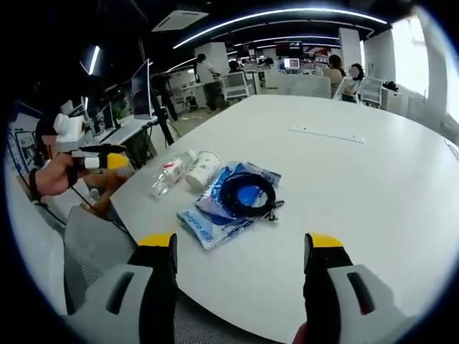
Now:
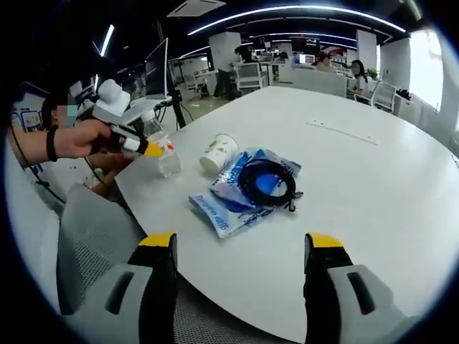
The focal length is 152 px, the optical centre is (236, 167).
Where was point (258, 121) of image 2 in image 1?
[241, 133]
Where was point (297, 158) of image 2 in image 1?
[278, 167]
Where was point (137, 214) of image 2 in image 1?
[131, 231]
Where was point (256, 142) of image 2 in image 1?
[238, 155]
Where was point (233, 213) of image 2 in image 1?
[217, 226]
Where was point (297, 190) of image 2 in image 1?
[277, 200]
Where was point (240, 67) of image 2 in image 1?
[226, 77]
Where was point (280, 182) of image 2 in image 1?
[261, 193]
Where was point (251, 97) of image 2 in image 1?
[234, 109]
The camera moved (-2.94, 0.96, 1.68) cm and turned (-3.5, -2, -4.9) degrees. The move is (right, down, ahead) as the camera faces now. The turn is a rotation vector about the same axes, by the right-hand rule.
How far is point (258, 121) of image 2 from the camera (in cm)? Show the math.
In image 1: (241, 133)
Lens distortion: small
With the camera's turn undone = (241, 133) rotated by (3.5, 2, 4.9) degrees = (250, 124)
Shift in x = 250 - 258 = -8 px, too small to triangulate
Depth ≈ 54.8 cm
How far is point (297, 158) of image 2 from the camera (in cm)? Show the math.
In image 1: (278, 167)
Lens distortion: too large to triangulate
Depth ≈ 35.7 cm
